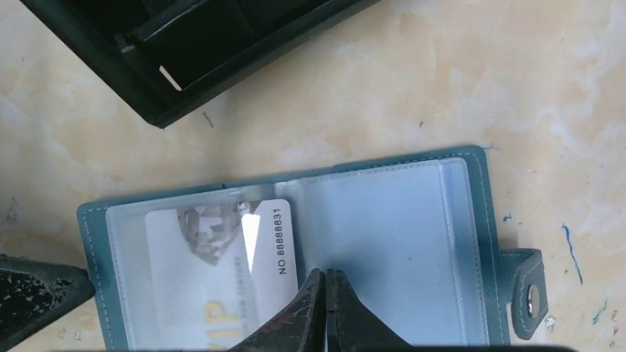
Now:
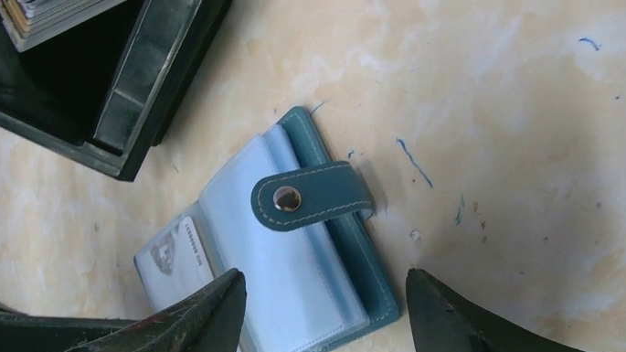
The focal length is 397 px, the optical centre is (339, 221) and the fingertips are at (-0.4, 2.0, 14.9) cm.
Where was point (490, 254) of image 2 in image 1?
out of view
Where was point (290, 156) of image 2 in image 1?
[468, 208]
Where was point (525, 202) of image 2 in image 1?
out of view
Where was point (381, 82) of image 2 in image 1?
[566, 160]
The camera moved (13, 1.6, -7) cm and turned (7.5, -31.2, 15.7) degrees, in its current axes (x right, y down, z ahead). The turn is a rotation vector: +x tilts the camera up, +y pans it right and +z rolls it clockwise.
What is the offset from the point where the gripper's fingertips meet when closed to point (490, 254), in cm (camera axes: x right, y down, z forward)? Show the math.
In image 1: out of view, so can't triangulate
Estimated depth ≈ 13.8 cm
Right of the camera = (x − centre x) × depth ÷ focal length = (490 − 339) × 13.8 ÷ 397 = 5.2 cm
Down from the camera = (y − centre y) × depth ÷ focal length = (254 − 221) × 13.8 ÷ 397 = 1.1 cm
From the fingertips = (right, down, depth) − fingertips = (5.2, 1.1, 13.8) − (-0.4, 2.0, 14.9) = (5.6, -0.9, -1.1) cm
If I closed now, would that point be between the fingertips? no
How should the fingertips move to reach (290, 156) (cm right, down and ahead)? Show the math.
In image 1: (468, 208)
Lens distortion: small
Without the rotation = (468, 208) rotated by (-7.5, 31.2, -15.7) degrees = (789, 178)
Parallax in x = 789 − 290 = 499 px
Pixels from centre = 789 − 339 = 450 px
Depth = (focal length × move right − pixels from centre × move ahead) ÷ parallax = (397 × 13 − 450 × (-7)) ÷ 499 = (5161 − (-3150)) ÷ 499 = 8311 ÷ 499 = 16.7 cm
Right of the camera = (x − centre x) × depth ÷ focal length = (290 − 339) × 16.7 ÷ 397 = -2.1 cm
Down from the camera = (y − centre y) × depth ÷ focal length = (156 − 221) × 16.7 ÷ 397 = -2.7 cm
From the fingertips = (right, down, depth) − fingertips = (-2.1, -2.7, 16.7) − (-0.4, 2.0, 14.9) = (-1.7, -4.7, 1.8) cm
If I closed now, would that point be between the fingertips? no
